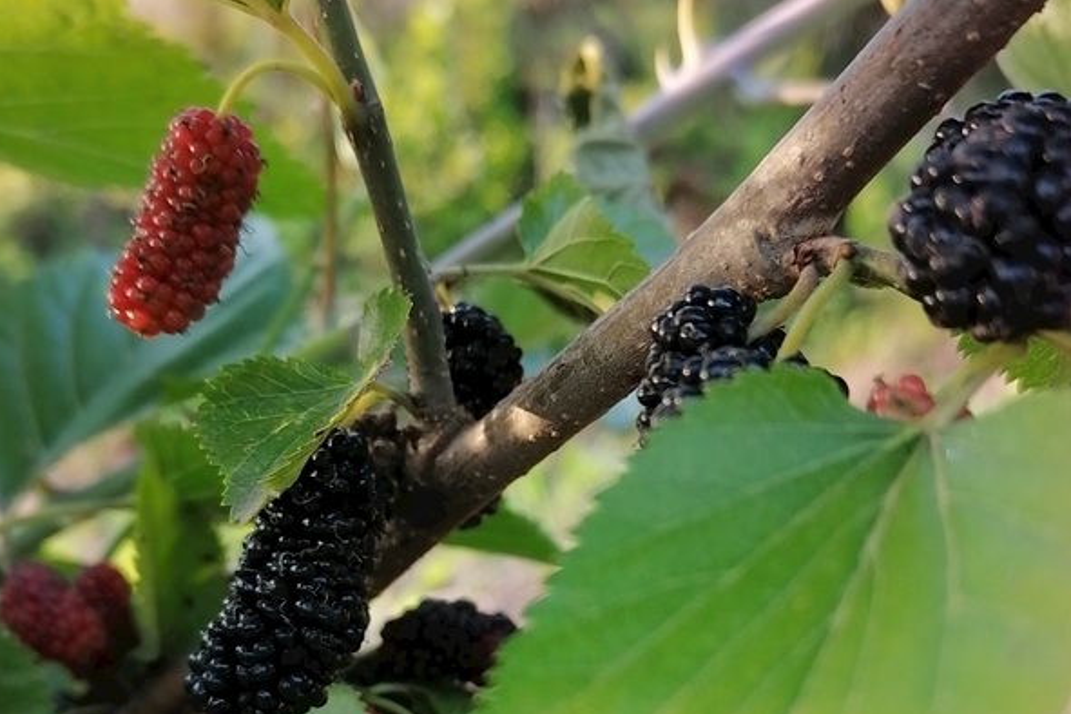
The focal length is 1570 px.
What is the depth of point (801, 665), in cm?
11.0
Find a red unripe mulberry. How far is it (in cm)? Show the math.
Location: (187, 223)
Edges: (144, 334), (227, 116)
Apparent size = sqrt((227 - 144)^2 + (334 - 116)^2) = 233 px
Real size ≈ 2.2 cm
Distance from the camera = focal length * real size / apparent size = 1570 * 2.2 / 233 = 14.8 cm
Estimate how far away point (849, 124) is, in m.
0.126
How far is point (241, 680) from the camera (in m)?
0.147
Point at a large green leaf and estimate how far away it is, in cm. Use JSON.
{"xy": [787, 680], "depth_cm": 10.9}
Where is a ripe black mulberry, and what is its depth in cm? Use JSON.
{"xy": [292, 595], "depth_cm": 14.5}
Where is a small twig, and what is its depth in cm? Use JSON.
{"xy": [385, 194], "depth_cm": 14.8}
